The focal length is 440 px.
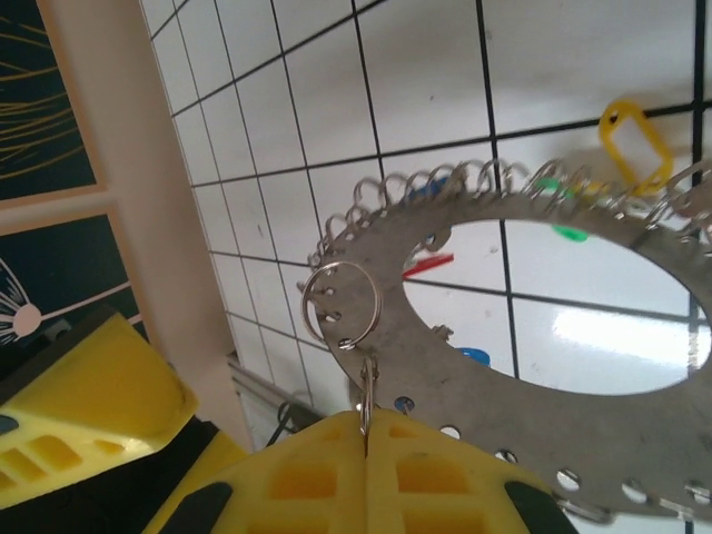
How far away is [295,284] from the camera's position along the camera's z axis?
1.641 feet

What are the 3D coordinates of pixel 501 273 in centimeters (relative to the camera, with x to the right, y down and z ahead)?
(9.5, 0.1, 28.8)

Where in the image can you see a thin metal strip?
(365,409)

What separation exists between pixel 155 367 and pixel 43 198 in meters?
0.61

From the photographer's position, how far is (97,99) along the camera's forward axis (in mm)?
607

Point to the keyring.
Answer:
[523,428]

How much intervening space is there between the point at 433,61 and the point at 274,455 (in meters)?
0.27

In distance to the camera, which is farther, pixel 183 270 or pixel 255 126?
pixel 183 270

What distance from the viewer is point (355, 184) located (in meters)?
0.37

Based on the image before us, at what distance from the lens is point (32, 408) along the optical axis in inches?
3.95

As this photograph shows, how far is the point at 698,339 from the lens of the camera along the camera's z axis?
21.3cm

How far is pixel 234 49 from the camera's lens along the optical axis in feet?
1.46

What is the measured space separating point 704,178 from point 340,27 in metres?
0.26

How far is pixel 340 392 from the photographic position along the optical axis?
50.0 centimetres

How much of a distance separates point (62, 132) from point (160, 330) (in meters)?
0.31

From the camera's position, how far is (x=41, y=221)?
22.97 inches

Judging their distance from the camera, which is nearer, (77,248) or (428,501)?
(428,501)

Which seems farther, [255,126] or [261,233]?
[261,233]

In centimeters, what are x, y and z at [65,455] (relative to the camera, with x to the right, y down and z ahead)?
(-7.4, 4.7, 11.0)
